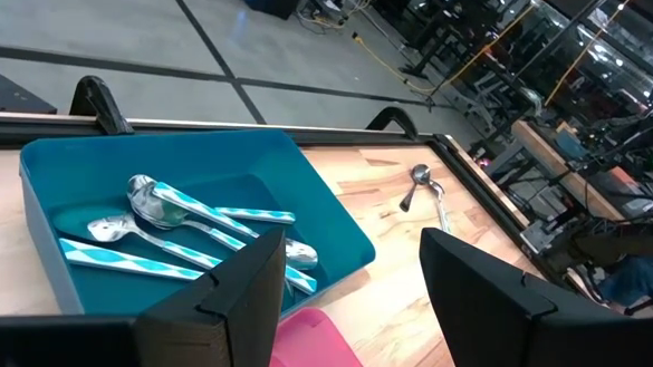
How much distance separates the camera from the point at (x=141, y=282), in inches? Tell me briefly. The point at (x=141, y=282) sits 11.2 in from the camera.
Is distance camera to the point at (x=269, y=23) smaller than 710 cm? yes
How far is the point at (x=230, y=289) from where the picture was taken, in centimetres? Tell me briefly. The depth of the point at (x=230, y=289) is 6.6 cm.
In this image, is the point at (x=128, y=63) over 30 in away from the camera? yes
